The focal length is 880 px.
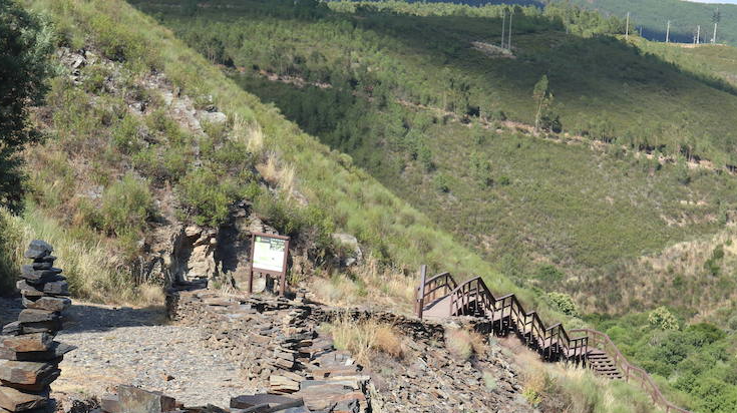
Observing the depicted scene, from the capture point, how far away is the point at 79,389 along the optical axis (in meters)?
9.30

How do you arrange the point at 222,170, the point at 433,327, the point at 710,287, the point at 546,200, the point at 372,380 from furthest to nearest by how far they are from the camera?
the point at 546,200 > the point at 710,287 > the point at 222,170 > the point at 433,327 > the point at 372,380

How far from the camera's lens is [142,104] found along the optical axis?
21654mm

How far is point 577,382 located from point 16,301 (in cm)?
1111

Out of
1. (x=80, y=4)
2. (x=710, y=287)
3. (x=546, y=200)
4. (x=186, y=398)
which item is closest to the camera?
(x=186, y=398)

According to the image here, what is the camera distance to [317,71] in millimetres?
74051

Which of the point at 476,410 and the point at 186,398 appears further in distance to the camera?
the point at 476,410

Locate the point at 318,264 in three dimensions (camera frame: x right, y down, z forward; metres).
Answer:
(-1.16, 1.34, 20.21)

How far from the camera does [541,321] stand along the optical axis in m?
23.6

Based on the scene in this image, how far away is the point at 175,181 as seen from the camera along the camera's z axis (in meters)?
19.6

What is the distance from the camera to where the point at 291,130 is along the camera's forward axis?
1146 inches

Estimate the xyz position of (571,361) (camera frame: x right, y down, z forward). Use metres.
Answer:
(5.13, 3.93, 22.13)

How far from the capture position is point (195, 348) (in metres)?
13.1

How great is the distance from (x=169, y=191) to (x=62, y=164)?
231 cm

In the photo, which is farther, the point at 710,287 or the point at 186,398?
the point at 710,287

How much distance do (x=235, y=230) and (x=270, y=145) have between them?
14.7 ft

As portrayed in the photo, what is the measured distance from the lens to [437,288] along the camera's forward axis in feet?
66.7

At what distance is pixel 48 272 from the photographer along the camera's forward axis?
229 inches

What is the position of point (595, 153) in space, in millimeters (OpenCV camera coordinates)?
(19052, -4382, 74548)

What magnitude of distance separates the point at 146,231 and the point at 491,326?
802 cm

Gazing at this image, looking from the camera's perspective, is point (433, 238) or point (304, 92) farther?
point (304, 92)

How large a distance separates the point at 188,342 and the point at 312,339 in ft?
6.43

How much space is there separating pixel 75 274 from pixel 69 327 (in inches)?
115
